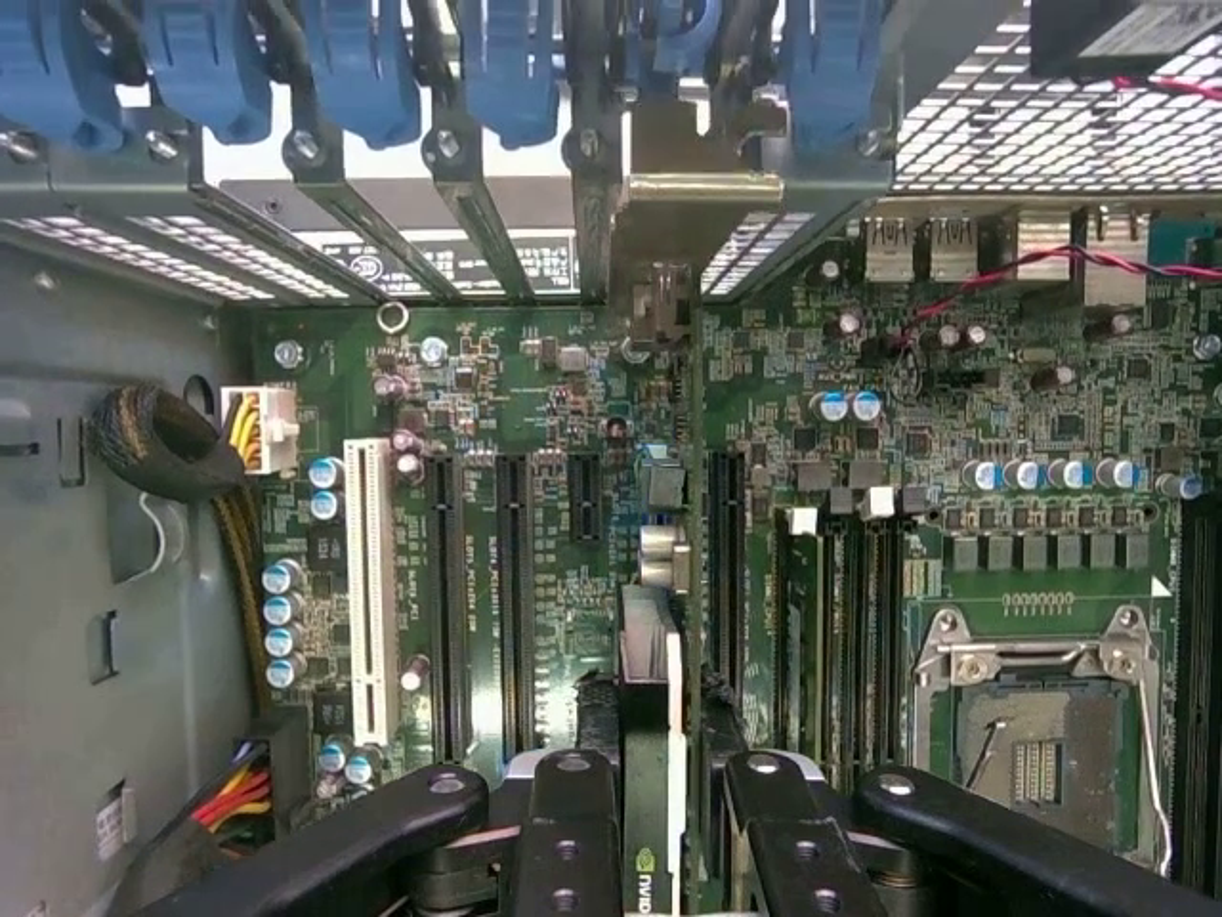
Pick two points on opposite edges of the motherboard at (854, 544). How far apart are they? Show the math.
Real span ≈ 27.4 cm
Edges: (264, 499), (1180, 570)
Span in the image = √((1180 - 264)² + (570 - 499)²) = 919 px
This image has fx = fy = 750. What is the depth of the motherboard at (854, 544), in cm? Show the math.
Depth = focal length · real span / span in the image = 750 · 27.4 / 919 = 22.4 cm
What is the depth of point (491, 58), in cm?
9.5
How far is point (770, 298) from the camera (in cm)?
21.8
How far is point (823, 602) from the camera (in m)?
0.220
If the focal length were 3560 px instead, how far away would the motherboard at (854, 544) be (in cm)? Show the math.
Depth = focal length · real span / span in the image = 3560 · 27.4 / 919 = 106.1 cm
